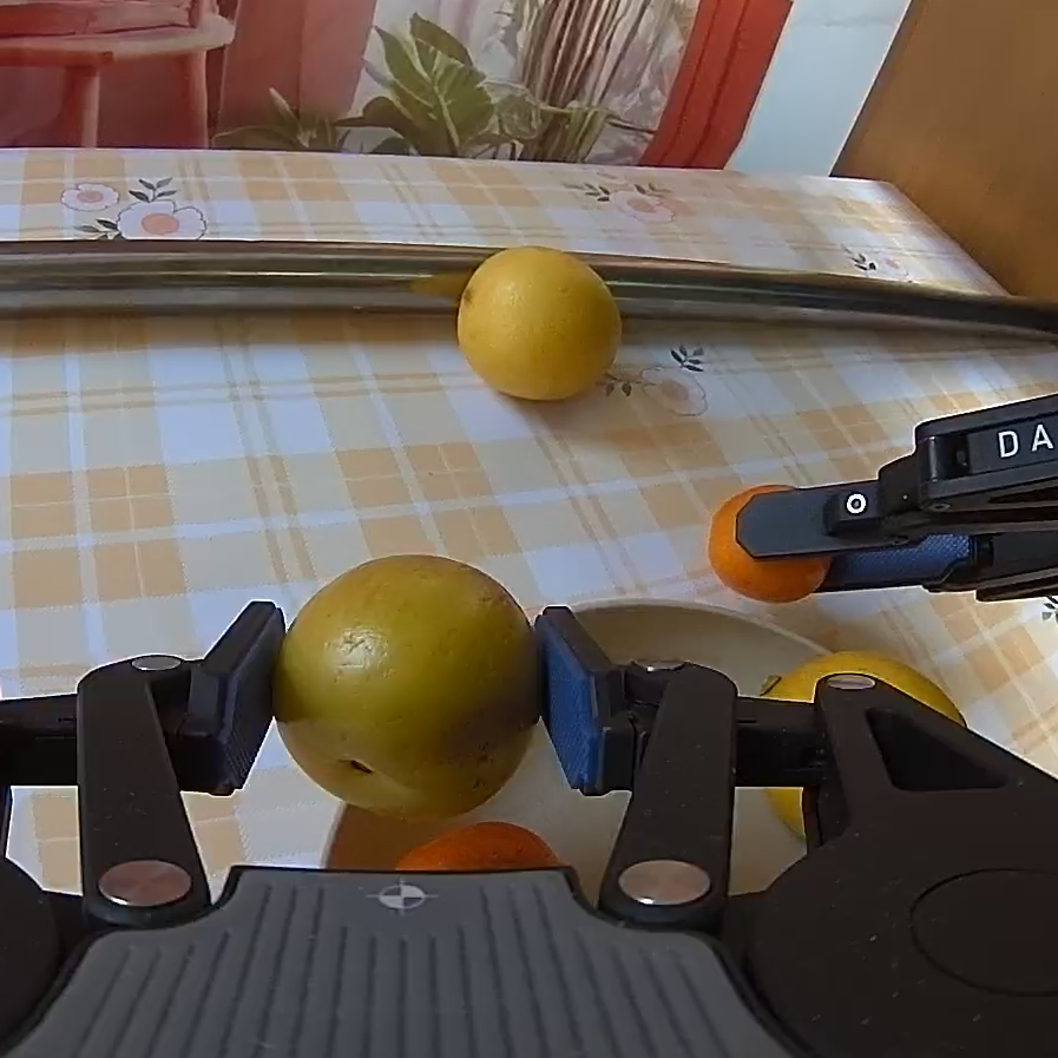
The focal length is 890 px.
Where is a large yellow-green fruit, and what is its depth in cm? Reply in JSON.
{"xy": [409, 662], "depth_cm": 12.0}
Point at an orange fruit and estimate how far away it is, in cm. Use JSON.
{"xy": [494, 843], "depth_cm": 16.6}
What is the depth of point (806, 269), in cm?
47.3
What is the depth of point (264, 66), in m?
0.685
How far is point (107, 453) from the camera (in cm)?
26.7
